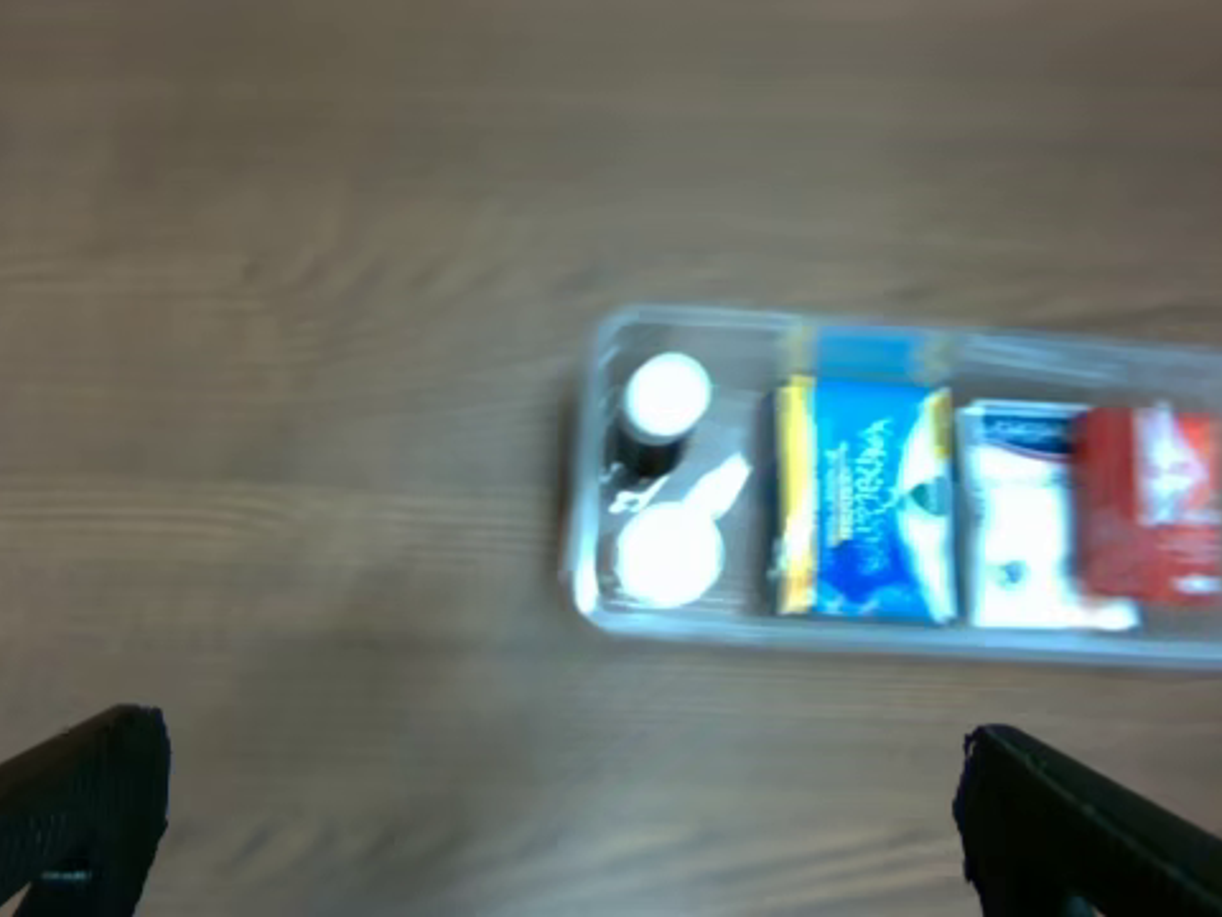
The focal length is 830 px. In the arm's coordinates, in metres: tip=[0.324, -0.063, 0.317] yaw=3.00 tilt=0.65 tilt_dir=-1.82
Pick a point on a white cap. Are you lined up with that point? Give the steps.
White cap: at (668, 390)
Where the gripper would land, going straight down: (502, 649)
Gap right in the image ≈ 0.059 m
Gap up in the image ≈ 0.101 m
Image right, in the arm's axes = (cos(yaw), sin(yaw)) = (cos(3.00), sin(3.00)) = (-0.990, 0.141)
Image up, in the arm's axes = (-sin(yaw), cos(yaw)) = (-0.141, -0.990)
Move = gap right × image right + gap up × image up = 0.059 × (-0.990, 0.141) + 0.101 × (-0.141, -0.990) = (-0.073, -0.092) m
New position = tip + move = (0.324, -0.063) + (-0.073, -0.092) = (0.251, -0.155) m
Distance to move = √((-0.073)² + (-0.092)²) = 0.117 m
Lined up (within 0.02 m)? 0.117 ≥ 0.02, so no
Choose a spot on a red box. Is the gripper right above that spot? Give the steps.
Red box: at (1149, 447)
Where the gripper would land, going straight down: (502, 649)
Gap right in the image ≈ 0.282 m
Gap up in the image ≈ 0.091 m
Image right, in the arm's axes = (cos(yaw), sin(yaw)) = (cos(3.00), sin(3.00)) = (-0.990, 0.141)
Image up, in the arm's axes = (-sin(yaw), cos(yaw)) = (-0.141, -0.990)
Move = gap right × image right + gap up × image up = 0.282 × (-0.990, 0.141) + 0.091 × (-0.141, -0.990) = (-0.292, -0.050) m
New position = tip + move = (0.324, -0.063) + (-0.292, -0.050) = (0.032, -0.113) m
Distance to move = √((-0.292)² + (-0.050)²) = 0.296 m
Lined up (within 0.02 m)? 0.296 ≥ 0.02, so no
